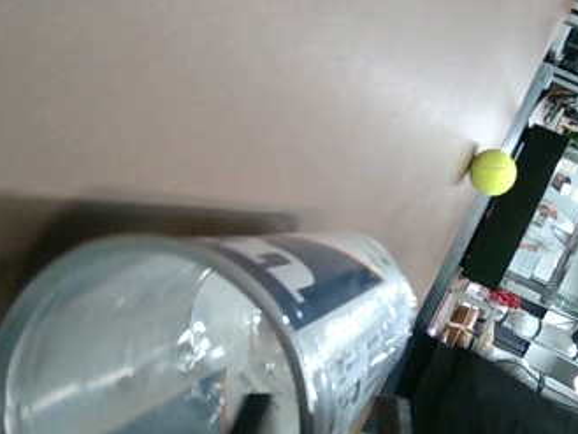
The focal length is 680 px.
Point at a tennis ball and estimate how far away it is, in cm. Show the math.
Position in the image: (491, 169)
Edges: (492, 150), (492, 195)
Span in pixels = 195 − 150 = 45 px
Real span ≈ 6.5 cm
Distance = focal length × real span ÷ span in pixels = 680 × 6.5 ÷ 45 = 98.2 cm
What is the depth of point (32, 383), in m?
0.150
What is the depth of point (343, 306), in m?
0.181
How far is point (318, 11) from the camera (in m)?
0.234
